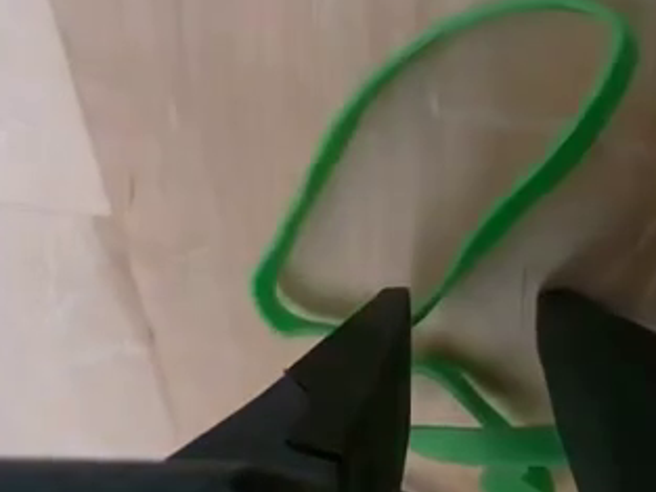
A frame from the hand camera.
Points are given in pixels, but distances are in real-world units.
How far are point (x=275, y=137) and point (x=625, y=294) from each other?
0.056m

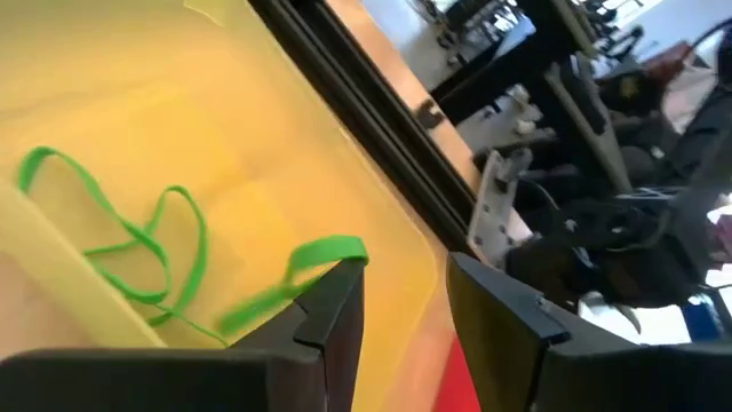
How far are point (x=674, y=227) and point (x=490, y=176) from each other?
0.180m

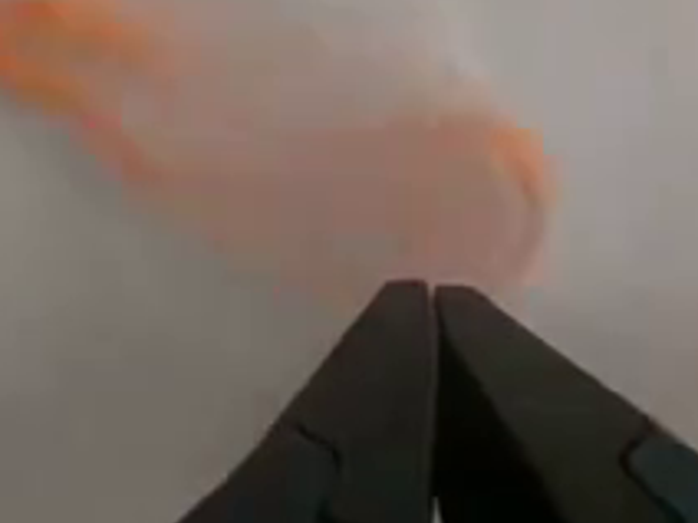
How far are point (x=281, y=353) and point (x=97, y=317) from each other?
0.025m

